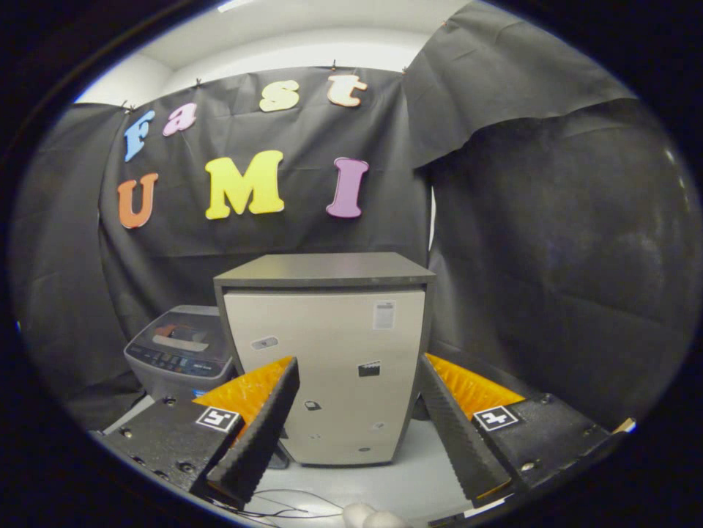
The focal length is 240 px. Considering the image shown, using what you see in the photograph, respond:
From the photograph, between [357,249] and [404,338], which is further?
[357,249]

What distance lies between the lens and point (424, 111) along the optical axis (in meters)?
0.753

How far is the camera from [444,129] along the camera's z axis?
0.642 metres

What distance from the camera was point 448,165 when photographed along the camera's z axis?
0.759 meters

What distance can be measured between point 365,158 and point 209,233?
0.768 m

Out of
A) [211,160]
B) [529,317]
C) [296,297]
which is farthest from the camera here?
[211,160]

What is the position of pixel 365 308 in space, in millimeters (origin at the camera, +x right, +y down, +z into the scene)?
(20, 75, 347)

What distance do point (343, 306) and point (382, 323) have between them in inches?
2.66

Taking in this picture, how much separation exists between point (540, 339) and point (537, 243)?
27.8 centimetres

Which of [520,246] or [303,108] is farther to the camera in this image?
[303,108]

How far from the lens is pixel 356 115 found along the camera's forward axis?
90.4 cm

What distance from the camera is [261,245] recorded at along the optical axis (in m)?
0.954

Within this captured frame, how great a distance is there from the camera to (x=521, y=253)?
19.67 inches

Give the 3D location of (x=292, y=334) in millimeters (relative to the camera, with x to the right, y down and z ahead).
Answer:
(-92, 122, 348)

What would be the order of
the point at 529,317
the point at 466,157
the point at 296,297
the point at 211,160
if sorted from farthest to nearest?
the point at 211,160 → the point at 466,157 → the point at 529,317 → the point at 296,297

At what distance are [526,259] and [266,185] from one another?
955 mm

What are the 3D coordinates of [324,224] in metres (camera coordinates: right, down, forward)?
(-0.112, -0.192, 0.988)

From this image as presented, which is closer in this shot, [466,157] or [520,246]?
[520,246]

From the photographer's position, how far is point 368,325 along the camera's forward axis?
353mm

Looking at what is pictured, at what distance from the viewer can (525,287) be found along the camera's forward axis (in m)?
0.499

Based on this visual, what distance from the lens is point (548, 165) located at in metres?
0.352

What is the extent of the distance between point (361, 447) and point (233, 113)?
4.958 ft

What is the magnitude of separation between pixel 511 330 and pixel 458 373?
1.988 ft
